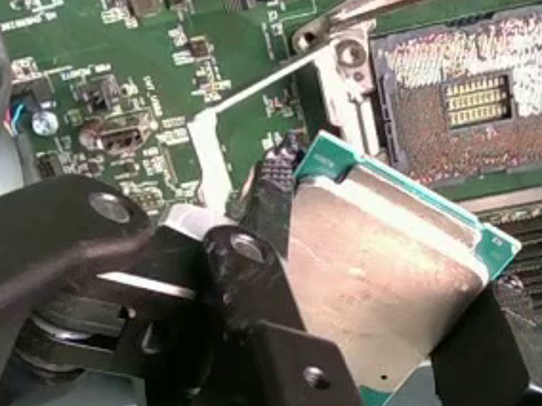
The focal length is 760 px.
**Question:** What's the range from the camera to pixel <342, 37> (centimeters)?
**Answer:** The camera is separated from pixel <342, 37> by 22.4 centimeters.

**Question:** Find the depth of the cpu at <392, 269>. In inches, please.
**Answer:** Seen from the camera, the cpu at <392, 269> lies at a depth of 5.6 inches.

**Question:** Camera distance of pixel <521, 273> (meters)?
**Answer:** Pixel <521, 273> has a depth from the camera of 0.258 meters.

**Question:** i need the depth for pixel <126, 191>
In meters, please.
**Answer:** The range from the camera to pixel <126, 191> is 0.259 meters.

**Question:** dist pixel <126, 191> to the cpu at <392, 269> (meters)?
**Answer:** From pixel <126, 191> to the cpu at <392, 269> it is 0.138 meters.

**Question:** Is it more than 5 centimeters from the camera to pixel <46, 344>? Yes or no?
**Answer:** yes

